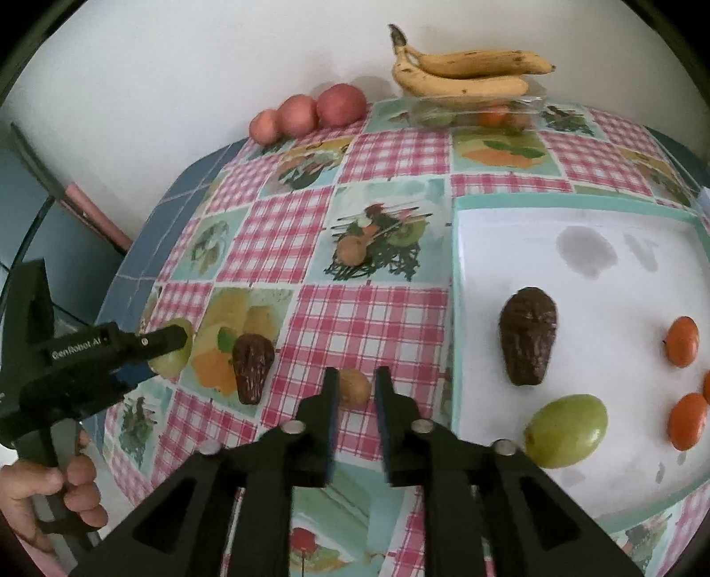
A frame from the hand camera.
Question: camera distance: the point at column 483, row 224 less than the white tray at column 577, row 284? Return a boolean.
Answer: False

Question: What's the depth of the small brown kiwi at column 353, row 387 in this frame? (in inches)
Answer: 6.1 inches.

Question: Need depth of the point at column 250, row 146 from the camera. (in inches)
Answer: 18.4 inches.

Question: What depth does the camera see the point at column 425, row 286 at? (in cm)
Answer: 19.6 centimetres.

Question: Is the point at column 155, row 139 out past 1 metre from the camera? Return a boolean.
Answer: False

